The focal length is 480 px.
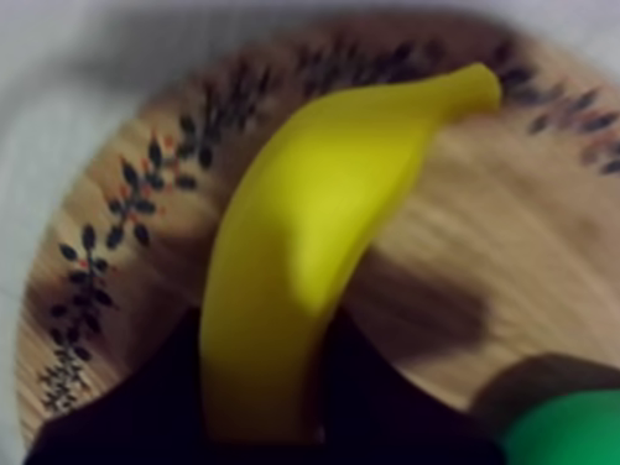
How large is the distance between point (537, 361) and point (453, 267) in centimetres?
5.2

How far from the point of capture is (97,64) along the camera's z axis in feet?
0.509

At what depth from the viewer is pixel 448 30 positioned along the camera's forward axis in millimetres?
141

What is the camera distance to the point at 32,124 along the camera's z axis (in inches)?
6.25

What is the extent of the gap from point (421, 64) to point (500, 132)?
34 millimetres

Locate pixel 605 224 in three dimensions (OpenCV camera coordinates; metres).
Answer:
(0.108, -0.003, 0.151)

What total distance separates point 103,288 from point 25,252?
1.63 inches

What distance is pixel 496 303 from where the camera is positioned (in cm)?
16.0

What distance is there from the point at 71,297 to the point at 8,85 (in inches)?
3.49

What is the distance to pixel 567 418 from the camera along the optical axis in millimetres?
130

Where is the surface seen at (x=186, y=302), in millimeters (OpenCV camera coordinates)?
(-43, 24, 161)

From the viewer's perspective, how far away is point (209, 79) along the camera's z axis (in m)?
0.147

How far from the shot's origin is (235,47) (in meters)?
0.154

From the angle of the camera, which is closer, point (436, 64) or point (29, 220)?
point (436, 64)

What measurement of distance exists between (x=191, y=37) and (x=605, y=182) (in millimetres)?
155

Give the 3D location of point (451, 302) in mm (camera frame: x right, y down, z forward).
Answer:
(49, 24, 161)

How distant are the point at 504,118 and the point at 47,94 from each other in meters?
0.164

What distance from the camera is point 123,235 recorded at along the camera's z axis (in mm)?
155

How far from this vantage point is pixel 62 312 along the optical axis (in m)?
0.158
